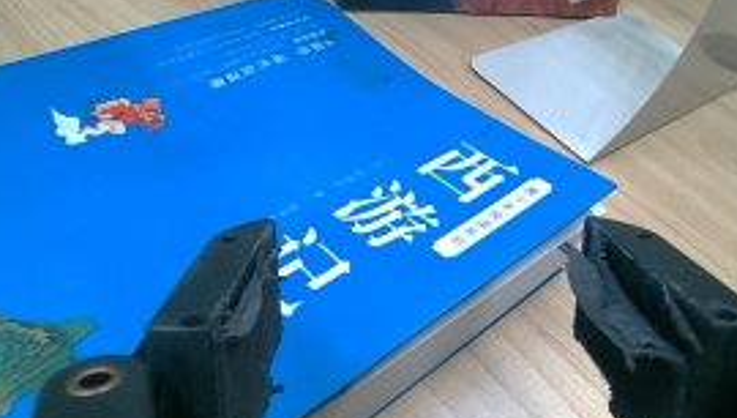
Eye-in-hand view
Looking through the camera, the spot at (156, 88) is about twenty-one centimetres away.
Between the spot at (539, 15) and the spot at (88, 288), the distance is twenty-nine centimetres.
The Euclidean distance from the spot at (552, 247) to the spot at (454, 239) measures three centimetres.
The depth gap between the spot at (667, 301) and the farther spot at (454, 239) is nine centimetres.
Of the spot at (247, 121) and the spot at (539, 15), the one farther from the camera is the spot at (539, 15).
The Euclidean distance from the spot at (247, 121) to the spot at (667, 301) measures sixteen centimetres.
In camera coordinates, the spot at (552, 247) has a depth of seventeen centimetres.
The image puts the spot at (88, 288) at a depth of fifteen centimetres.
